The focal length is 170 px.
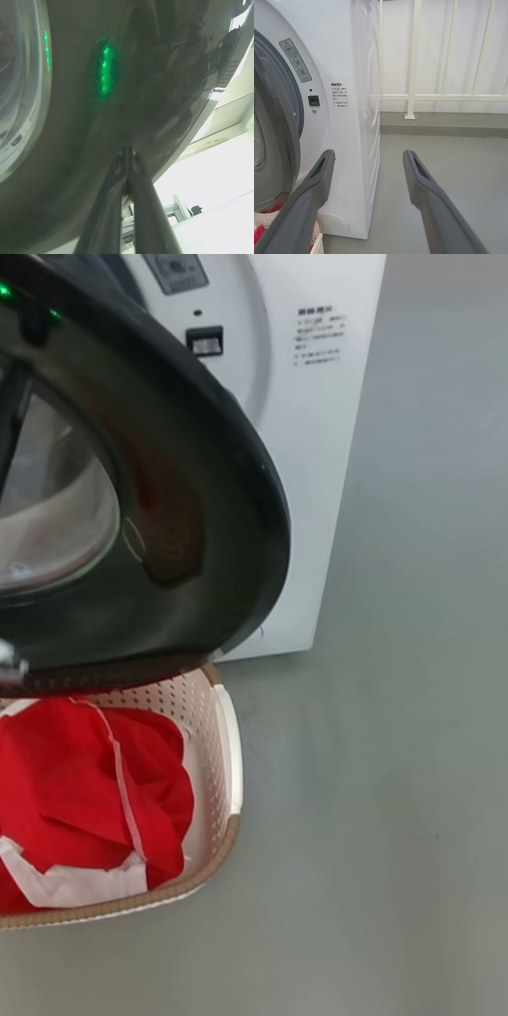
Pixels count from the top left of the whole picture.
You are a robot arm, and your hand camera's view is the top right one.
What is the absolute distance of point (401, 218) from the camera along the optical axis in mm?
640

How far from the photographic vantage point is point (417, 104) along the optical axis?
1440 millimetres

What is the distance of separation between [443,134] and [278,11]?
1.171 metres

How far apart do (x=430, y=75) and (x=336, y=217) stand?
1145 mm

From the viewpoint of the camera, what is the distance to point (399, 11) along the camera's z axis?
113.7 cm

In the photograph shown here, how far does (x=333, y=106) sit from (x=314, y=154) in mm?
151

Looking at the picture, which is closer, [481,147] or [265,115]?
[265,115]

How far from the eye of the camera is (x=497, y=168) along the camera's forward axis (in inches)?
36.76

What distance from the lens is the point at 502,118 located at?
133.8 cm

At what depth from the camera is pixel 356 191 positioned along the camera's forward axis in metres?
0.444

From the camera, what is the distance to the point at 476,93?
1.293 meters

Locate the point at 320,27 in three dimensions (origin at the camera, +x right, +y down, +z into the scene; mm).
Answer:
(-103, -169, 296)

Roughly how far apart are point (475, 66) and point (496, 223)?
3.293ft

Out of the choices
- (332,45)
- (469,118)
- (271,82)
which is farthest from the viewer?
(469,118)

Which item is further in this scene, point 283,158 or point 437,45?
point 437,45

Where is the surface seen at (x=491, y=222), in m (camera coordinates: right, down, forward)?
(0.404, 0.350, 0.638)

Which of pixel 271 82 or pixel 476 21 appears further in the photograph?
pixel 476 21

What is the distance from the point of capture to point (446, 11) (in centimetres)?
115.4

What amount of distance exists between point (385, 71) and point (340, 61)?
3.292 feet

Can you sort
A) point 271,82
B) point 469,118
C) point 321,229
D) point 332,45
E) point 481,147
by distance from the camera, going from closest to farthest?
point 271,82 < point 332,45 < point 321,229 < point 481,147 < point 469,118

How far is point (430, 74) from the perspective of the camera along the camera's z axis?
1308 millimetres

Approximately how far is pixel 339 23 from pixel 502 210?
2.743ft

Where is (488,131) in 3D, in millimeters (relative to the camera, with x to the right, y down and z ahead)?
(703, 32, 1208)
